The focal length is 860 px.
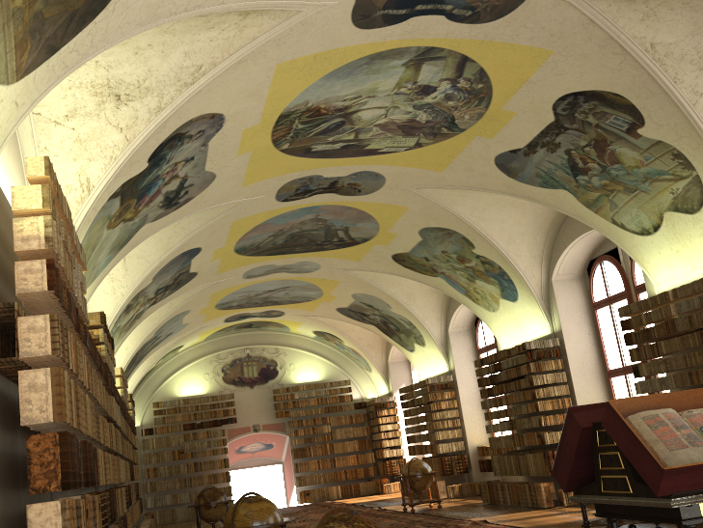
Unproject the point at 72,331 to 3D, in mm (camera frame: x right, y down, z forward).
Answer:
(-3127, 759, 9444)

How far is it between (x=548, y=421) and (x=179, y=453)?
18887 millimetres

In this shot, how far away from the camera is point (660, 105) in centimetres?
1351

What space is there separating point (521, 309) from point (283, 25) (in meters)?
13.4

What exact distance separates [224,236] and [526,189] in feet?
23.3

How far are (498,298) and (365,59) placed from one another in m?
11.6

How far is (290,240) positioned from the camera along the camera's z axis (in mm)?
22949

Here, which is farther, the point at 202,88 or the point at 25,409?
the point at 202,88

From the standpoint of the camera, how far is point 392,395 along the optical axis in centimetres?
3602

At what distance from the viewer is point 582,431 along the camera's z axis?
755cm

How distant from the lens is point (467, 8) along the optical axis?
11777mm

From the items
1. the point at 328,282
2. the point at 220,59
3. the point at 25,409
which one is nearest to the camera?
the point at 25,409

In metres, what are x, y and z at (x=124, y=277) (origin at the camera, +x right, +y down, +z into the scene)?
(-5.01, 0.30, 18.63)

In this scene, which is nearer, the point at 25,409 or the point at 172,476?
the point at 25,409

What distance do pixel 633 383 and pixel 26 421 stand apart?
15861mm

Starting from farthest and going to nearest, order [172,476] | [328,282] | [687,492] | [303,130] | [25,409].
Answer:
[172,476] → [328,282] → [303,130] → [25,409] → [687,492]

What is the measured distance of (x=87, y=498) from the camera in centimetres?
874

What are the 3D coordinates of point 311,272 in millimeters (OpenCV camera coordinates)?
(-1256, 271, 27000)

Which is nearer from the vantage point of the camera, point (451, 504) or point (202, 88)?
point (202, 88)

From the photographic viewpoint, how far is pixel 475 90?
14.3m

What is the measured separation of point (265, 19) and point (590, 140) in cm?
701

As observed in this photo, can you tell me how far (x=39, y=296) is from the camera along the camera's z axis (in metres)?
7.53

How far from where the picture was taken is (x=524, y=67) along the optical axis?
13.5 metres
